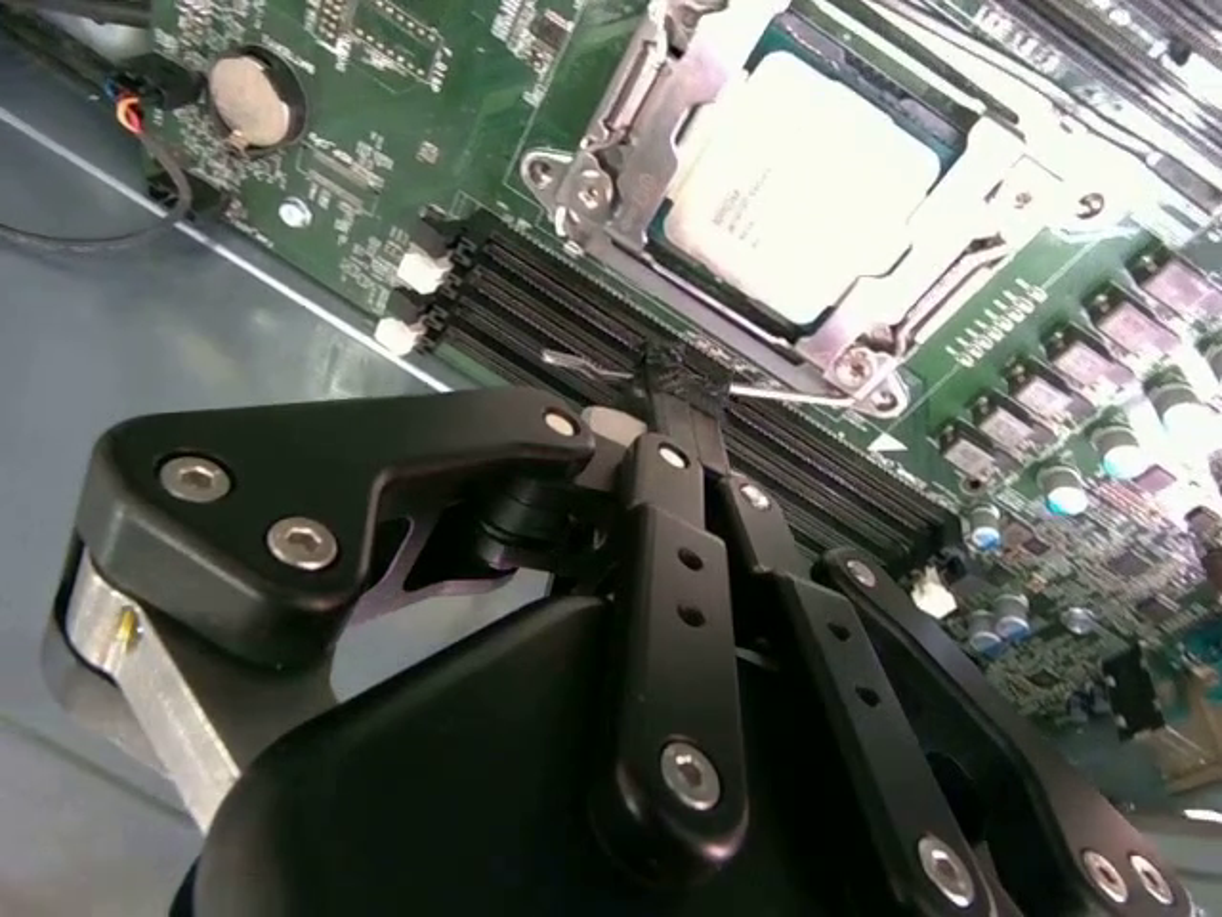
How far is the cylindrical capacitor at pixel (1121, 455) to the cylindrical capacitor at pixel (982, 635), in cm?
~6.4 centimeters
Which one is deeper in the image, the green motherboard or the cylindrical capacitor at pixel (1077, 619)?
the cylindrical capacitor
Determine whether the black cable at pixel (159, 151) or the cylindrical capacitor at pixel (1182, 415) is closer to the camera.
the cylindrical capacitor
